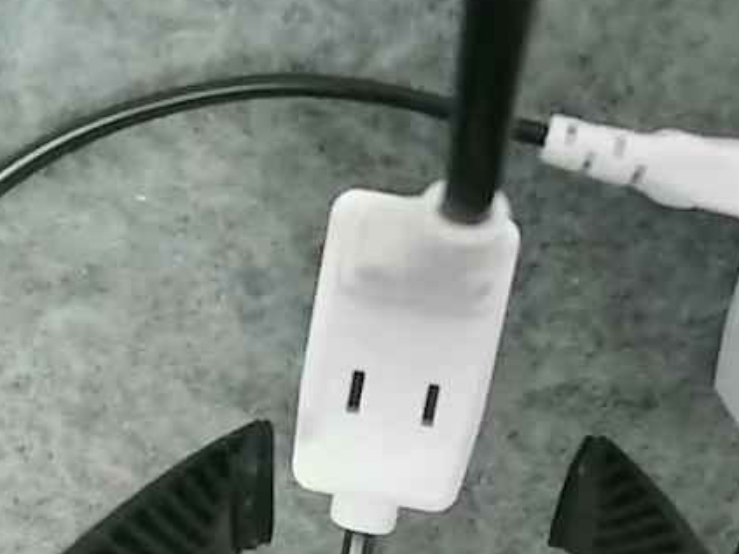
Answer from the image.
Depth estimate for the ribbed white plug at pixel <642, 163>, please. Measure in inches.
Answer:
4.8 inches.
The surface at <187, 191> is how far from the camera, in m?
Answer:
0.139 meters.
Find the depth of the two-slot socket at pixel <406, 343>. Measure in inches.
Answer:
4.8 inches.
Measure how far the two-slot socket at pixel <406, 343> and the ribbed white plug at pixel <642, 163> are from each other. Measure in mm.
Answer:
44 millimeters.
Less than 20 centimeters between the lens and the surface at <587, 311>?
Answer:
Yes.
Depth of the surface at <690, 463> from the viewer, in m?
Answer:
0.149 meters.
